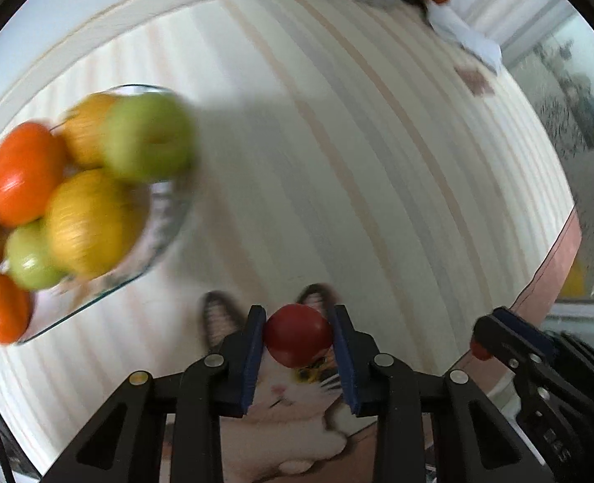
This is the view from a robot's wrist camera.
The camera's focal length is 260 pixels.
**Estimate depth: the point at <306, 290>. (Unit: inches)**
about 6.7 in

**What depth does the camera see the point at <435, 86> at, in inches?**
about 8.6 in

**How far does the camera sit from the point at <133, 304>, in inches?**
about 6.0 in

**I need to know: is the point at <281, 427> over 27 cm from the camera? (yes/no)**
no

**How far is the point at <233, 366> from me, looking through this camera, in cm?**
about 7.6 cm

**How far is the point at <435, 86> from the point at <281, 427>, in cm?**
about 36.6 cm

